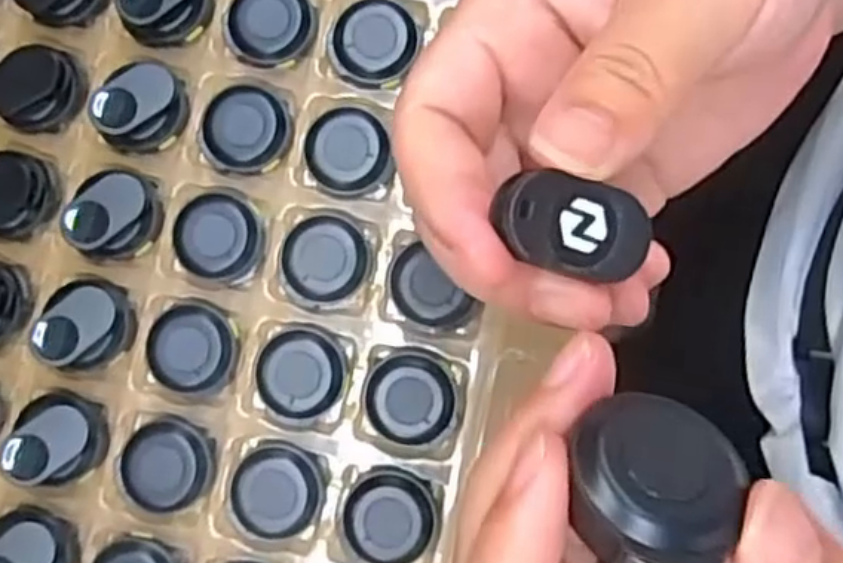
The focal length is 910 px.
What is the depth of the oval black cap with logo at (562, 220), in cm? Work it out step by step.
Edges: (491, 205), (650, 250)
Real size ≈ 3.0 cm
Apparent size = √((650 − 491)² + (250 − 205)²) = 165 px
Depth = focal length × real size / apparent size = 910 × 3.0 / 165 = 16.5 cm
